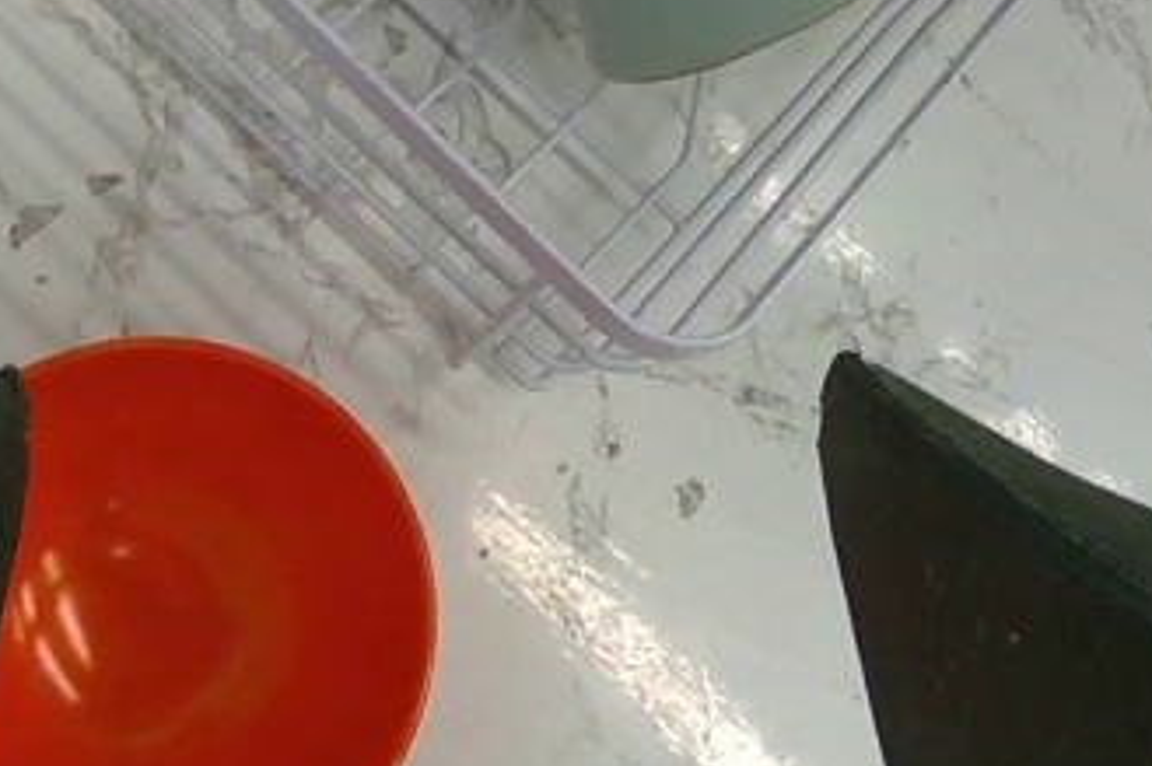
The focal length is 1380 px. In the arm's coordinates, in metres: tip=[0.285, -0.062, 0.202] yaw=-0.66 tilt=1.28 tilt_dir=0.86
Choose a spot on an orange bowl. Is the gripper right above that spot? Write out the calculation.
Orange bowl: pixel (211, 669)
Spot straight below the gripper: (293, 599)
Error right in the picture ≈ -0.017 m
Error up in the picture ≈ -0.014 m
Picture right, in the arm's axes = (cos(yaw), sin(yaw)) = (cos(-0.66), sin(-0.66)) = (0.790, -0.613)
Picture up, in the arm's axes = (-sin(yaw), cos(yaw)) = (0.613, 0.790)
Move = error right × picture right + error up × picture up = -0.017 × (0.790, -0.613) + (-0.014) × (0.613, 0.790) = (-0.022, -0.001) m
New position = tip + move = (0.285, -0.062) + (-0.022, -0.001) = (0.263, -0.063) m
Length of the move = √((-0.022)² + (-0.001)²) = 0.022 m
Lined up (within 0.02 m)? 0.022 ≥ 0.02, so no
